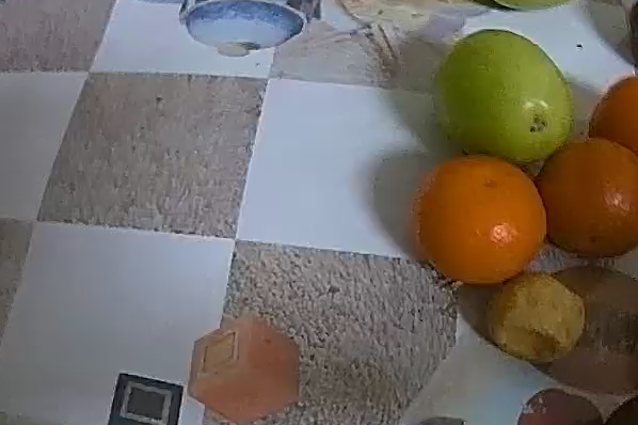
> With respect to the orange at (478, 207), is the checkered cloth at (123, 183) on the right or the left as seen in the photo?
Left
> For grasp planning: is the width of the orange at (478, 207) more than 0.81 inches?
Yes
